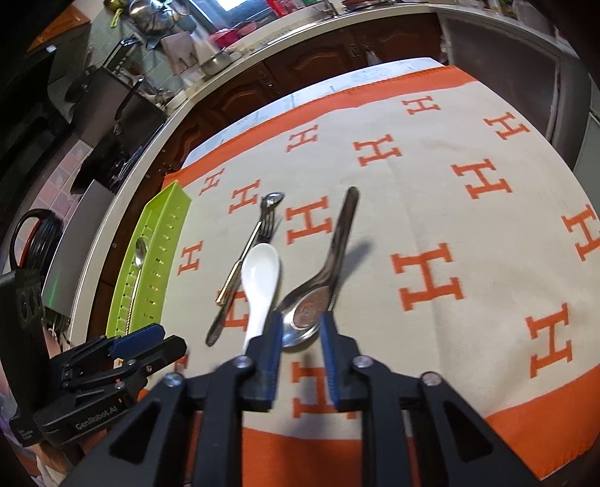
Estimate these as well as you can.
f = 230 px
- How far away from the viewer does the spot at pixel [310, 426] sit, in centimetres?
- Maybe 13.0 centimetres.
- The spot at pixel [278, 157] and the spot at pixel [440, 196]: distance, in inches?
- Around 8.6 inches, point to point.
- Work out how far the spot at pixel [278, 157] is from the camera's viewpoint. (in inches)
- Looks like 11.6 inches.
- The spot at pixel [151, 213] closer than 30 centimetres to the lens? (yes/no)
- No
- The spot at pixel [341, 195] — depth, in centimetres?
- Around 21.1 centimetres.
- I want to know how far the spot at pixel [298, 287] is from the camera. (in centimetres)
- It's 18.4 centimetres away.
